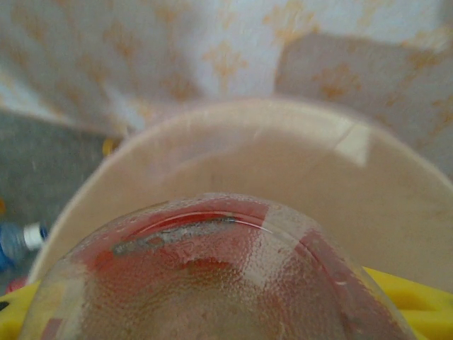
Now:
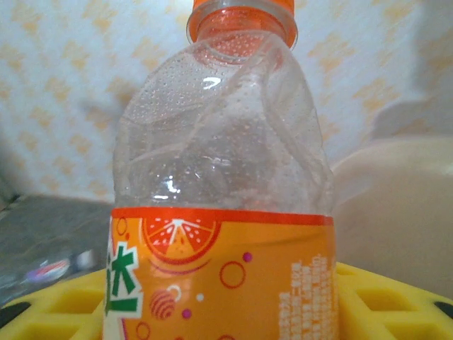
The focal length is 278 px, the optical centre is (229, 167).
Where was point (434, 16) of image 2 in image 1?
out of view
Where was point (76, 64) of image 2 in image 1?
out of view
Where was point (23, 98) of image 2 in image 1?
out of view
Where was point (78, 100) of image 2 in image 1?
out of view
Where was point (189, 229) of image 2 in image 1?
moved
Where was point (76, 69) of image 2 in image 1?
out of view
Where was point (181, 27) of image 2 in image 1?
out of view
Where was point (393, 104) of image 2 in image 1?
[314, 39]
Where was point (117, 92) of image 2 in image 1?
out of view
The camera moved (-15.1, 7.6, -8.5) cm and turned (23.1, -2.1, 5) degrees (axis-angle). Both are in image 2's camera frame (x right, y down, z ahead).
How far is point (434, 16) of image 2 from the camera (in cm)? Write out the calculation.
Same point in image 1: out of view, so can't triangulate
Depth by eye ≈ 34.4 cm
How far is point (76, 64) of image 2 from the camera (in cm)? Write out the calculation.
Same point in image 1: out of view, so can't triangulate
Depth by eye ≈ 49.6 cm
